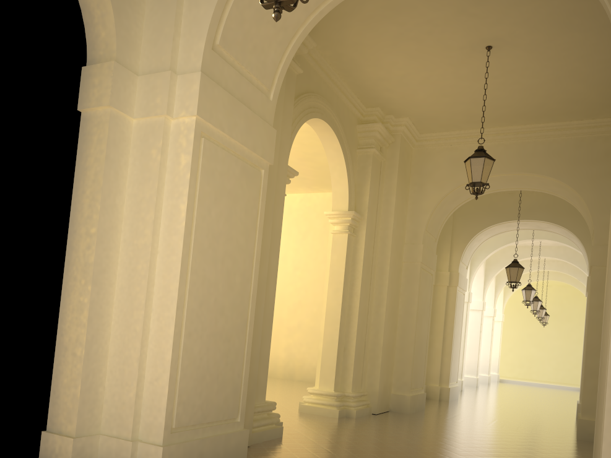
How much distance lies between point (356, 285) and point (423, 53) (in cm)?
457

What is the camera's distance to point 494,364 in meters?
31.1

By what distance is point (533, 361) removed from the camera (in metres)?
35.1

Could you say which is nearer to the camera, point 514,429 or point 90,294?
point 90,294

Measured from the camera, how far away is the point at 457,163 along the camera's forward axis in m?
13.0

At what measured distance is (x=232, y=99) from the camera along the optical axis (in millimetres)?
5952

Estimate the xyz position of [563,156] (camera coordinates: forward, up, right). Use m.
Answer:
(12.00, 1.53, 5.51)

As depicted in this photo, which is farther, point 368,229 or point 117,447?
point 368,229

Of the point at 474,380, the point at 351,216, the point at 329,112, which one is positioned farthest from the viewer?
the point at 474,380

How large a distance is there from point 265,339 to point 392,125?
665 centimetres

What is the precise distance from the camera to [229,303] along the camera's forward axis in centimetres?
586

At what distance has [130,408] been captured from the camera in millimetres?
4960

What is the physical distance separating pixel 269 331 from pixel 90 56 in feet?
14.2

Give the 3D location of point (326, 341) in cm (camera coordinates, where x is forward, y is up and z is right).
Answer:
(1118, -236, 44)

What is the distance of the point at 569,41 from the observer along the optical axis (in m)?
9.16

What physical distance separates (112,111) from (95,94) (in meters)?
0.24

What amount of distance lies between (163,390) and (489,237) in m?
15.0

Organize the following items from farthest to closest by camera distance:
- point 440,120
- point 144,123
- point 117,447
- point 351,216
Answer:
1. point 440,120
2. point 351,216
3. point 144,123
4. point 117,447

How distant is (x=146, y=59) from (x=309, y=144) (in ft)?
31.0

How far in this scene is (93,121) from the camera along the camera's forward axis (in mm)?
5499

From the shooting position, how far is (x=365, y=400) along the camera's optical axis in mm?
11430

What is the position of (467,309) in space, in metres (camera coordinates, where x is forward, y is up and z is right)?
(21.52, -3.22, 6.49)

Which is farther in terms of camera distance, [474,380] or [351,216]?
[474,380]
